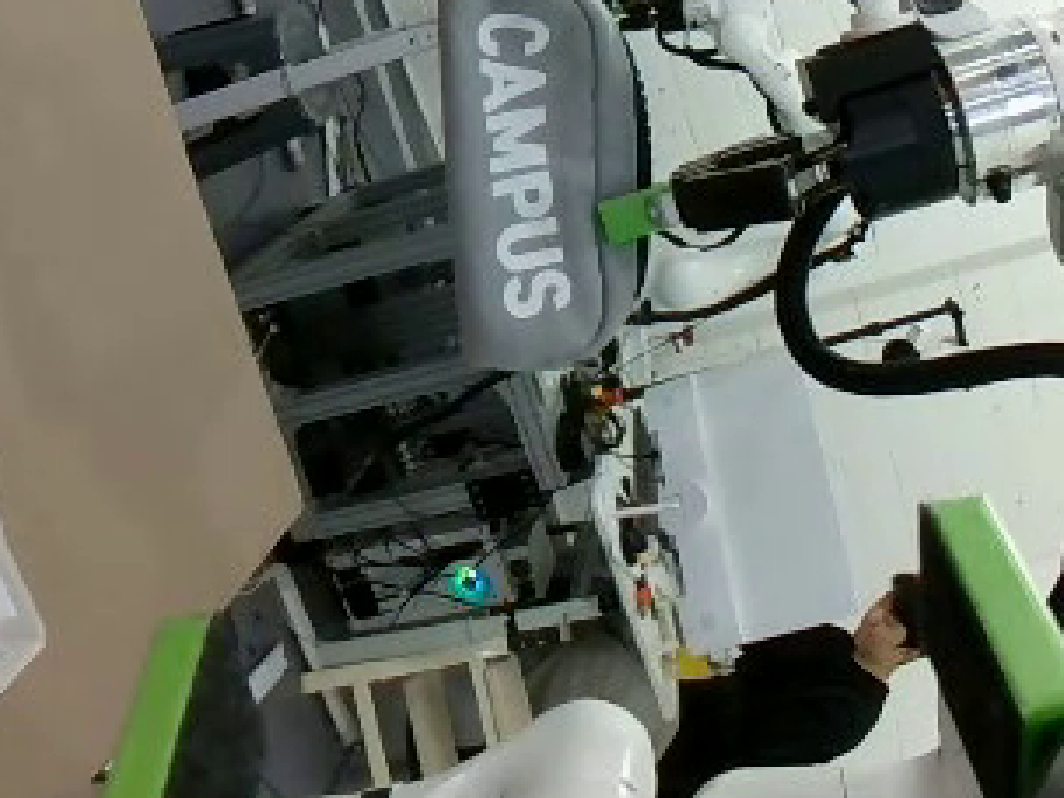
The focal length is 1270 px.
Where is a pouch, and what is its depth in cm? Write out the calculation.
Pixel: (533, 176)
Edges: (445, 164), (640, 153)
Apparent span = √((640 − 445)² + (164 − 153)²) = 195 px
Physical span ≈ 9.6 cm
Distance = focal length × physical span / apparent span = 1270 × 9.6 / 195 = 62.5 cm
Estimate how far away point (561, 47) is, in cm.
59.1
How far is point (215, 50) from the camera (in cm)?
248.2
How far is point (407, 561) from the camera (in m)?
2.77
